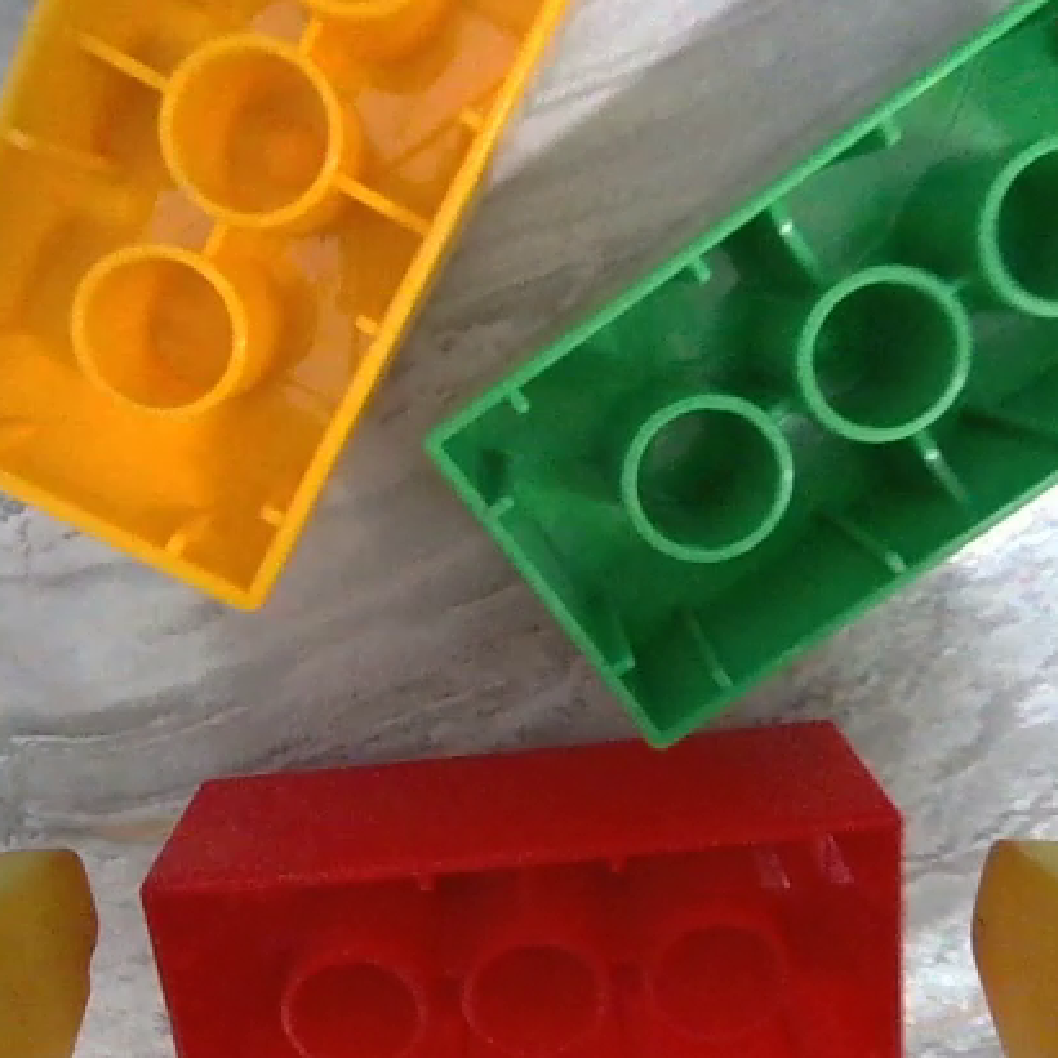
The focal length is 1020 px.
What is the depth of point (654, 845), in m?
0.085
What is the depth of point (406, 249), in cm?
8.8
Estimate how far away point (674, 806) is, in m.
0.091
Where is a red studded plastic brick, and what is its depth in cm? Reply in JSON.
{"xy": [625, 940], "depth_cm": 9.0}
